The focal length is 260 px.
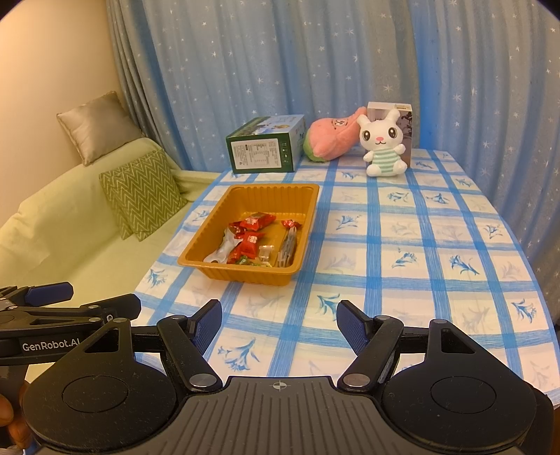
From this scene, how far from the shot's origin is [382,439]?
0.04m

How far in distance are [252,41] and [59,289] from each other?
109.6cm

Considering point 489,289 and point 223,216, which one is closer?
point 489,289

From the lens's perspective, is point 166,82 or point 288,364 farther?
point 166,82

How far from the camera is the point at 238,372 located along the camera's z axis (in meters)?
0.33

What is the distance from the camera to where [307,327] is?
1.233ft

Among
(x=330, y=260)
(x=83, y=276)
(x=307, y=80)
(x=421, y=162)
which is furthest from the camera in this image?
(x=83, y=276)

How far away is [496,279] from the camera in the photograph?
35.7 centimetres

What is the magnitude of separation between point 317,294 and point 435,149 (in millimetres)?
807

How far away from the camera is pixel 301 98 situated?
98.4cm

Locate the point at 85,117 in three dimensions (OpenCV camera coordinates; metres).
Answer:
(-1.119, -0.723, 1.076)

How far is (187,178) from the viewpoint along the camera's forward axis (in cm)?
140.6

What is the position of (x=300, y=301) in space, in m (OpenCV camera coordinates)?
(0.034, 0.096, 0.417)

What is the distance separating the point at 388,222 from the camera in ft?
1.75

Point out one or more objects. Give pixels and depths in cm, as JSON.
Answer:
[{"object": "small carton", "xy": [402, 119], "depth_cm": 63.0}, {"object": "red candies", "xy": [250, 241], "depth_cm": 51.3}]

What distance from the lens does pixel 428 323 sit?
337 mm

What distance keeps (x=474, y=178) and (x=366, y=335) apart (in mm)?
1040

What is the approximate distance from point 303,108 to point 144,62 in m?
1.02
